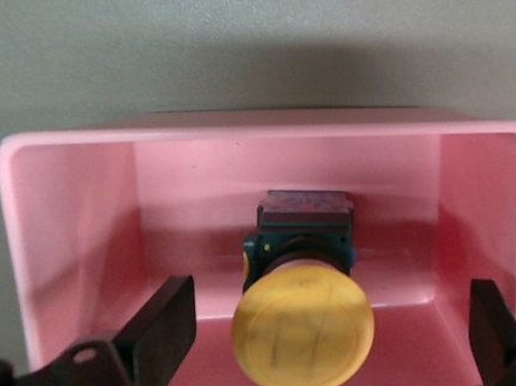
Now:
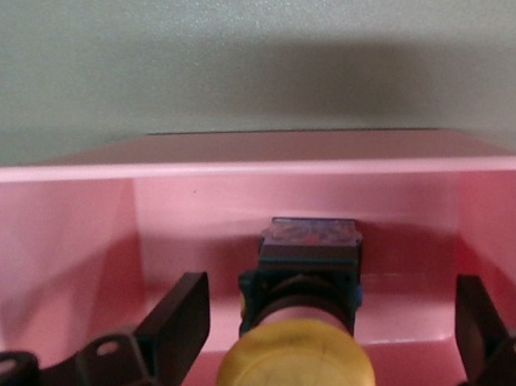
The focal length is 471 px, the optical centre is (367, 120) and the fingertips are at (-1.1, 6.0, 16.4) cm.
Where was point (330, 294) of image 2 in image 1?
[328, 251]
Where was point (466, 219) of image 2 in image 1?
[447, 187]
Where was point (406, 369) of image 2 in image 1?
[395, 328]
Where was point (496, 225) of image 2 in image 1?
[474, 191]
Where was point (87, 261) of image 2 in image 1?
[99, 234]
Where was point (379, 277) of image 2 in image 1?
[369, 245]
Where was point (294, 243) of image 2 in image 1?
[291, 211]
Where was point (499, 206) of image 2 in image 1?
[478, 172]
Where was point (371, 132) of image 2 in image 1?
[359, 108]
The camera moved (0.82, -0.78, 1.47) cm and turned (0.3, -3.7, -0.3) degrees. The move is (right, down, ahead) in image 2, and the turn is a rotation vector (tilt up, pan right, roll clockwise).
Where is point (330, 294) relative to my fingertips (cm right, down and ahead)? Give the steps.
In image 1: (328, 251)
Lens distortion: small
With the camera's turn undone = (328, 251) rotated by (-0.3, 3.7, 0.3) degrees = (358, 253)
Disparity in y = 253 - 294 = -41 px
Pixels from centre = 253 - 120 = 133 px
Depth = (focal length × move down - pixels from centre × move ahead) / disparity = (471 × (-0.78) - 133 × 1.47) / (-41) = (-367.38 - 195.51) / (-41) = -562.89 / (-41) = 13.7 cm
Right of the camera = (x - centre x) × depth / focal length = (330 - 367) × 13.7 / 471 = -1.1 cm
Down from the camera = (y - centre y) × depth / focal length = (294 - 120) × 13.7 / 471 = 5.1 cm
Offset = (right, down, depth) - fingertips = (-1.1, 5.1, 13.7) - (-1.1, 6.0, 16.4) = (0.0, -0.9, -2.7) cm
Would closing now pinch that exact spot? maybe
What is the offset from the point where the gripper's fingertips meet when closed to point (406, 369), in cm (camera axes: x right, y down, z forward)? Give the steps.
In image 1: (395, 328)
Lens distortion: small
With the camera's turn undone = (395, 328) rotated by (-0.3, 3.7, 0.3) degrees = (425, 332)
Disparity in y = 332 - 369 = -37 px
Pixels from centre = 332 - 120 = 212 px
Depth = (focal length × move down - pixels from centre × move ahead) / disparity = (471 × (-0.78) - 212 × 1.47) / (-37) = (-367.38 - 311.64) / (-37) = -679.02 / (-37) = 18.4 cm
Right of the camera ≈ 1.5 cm
Down from the camera ≈ 9.9 cm
Offset = (right, down, depth) - fingertips = (1.5, 9.9, 18.4) - (-1.1, 6.0, 16.4) = (2.6, 3.9, 2.0) cm
Would closing now pinch that exact spot? no
